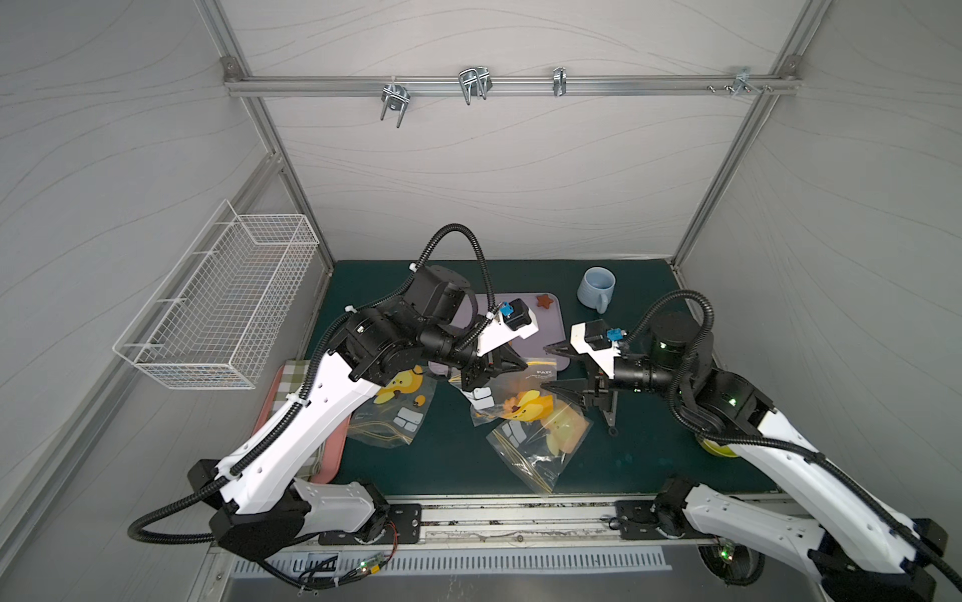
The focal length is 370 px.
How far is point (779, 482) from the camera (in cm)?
44.8
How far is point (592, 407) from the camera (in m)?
0.54
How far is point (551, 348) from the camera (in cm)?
59.5
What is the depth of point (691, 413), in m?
0.47
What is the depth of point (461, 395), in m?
0.62
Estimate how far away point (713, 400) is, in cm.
46.0
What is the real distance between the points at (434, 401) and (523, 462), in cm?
26.0
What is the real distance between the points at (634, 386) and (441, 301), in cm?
29.9
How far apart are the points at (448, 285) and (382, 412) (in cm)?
55.4
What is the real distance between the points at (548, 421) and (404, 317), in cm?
54.4
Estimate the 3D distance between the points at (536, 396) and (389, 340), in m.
0.33
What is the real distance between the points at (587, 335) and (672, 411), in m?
0.16
